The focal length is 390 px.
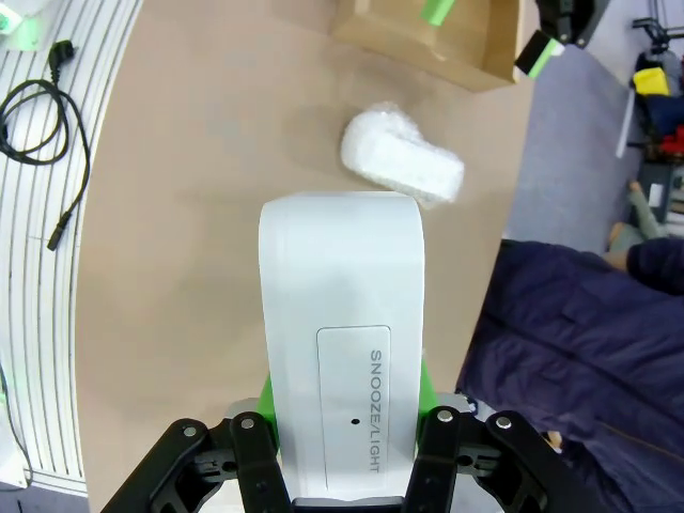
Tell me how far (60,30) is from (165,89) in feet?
0.943

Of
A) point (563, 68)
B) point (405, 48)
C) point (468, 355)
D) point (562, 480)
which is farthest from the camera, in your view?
point (563, 68)

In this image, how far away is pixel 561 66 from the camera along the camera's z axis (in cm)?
170.5

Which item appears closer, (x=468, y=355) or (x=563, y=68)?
(x=468, y=355)

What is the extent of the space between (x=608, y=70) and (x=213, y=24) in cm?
256.1

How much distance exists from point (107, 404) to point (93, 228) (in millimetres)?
241

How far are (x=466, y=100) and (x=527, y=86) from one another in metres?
0.145

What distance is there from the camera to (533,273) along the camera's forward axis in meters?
0.666

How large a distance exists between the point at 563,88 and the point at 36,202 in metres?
2.282

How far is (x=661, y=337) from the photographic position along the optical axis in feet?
1.382

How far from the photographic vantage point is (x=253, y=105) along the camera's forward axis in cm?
43.2

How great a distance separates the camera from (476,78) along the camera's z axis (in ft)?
1.528

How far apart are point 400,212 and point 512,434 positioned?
70 mm

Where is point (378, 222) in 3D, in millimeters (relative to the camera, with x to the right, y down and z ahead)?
(9, -11, 101)

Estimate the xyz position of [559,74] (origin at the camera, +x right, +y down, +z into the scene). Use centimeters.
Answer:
(117.6, -103.5, 170.7)

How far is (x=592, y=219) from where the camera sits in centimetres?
202.9

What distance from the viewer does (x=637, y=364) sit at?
1.457 feet

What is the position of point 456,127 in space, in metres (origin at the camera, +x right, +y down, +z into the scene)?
(0.167, -0.201, 0.531)

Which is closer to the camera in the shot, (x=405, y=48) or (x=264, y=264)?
(x=264, y=264)

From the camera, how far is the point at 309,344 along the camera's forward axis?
10.4 centimetres

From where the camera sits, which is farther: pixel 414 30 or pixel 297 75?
pixel 414 30

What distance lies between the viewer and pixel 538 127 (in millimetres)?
1725

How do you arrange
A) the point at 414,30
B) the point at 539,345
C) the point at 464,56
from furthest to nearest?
1. the point at 539,345
2. the point at 464,56
3. the point at 414,30
